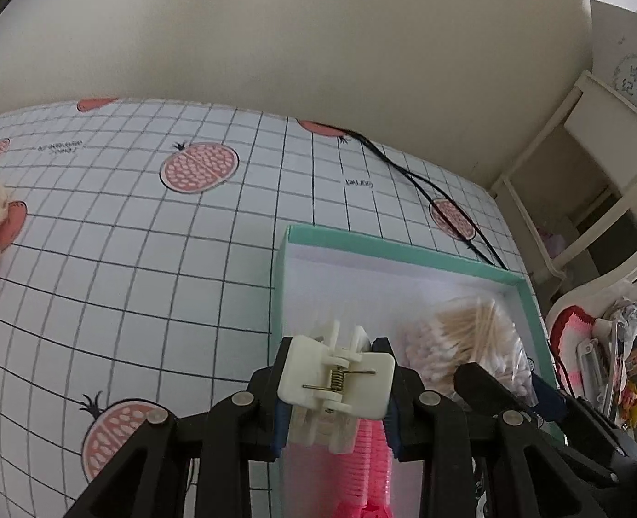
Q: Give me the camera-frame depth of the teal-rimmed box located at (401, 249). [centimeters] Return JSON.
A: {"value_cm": 18.6}
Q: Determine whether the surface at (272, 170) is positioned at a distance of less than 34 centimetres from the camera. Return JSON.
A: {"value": true}
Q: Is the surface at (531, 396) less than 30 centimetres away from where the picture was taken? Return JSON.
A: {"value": true}
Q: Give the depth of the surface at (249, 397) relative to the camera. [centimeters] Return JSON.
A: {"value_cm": 7.7}
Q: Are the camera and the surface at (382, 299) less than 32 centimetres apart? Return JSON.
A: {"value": true}
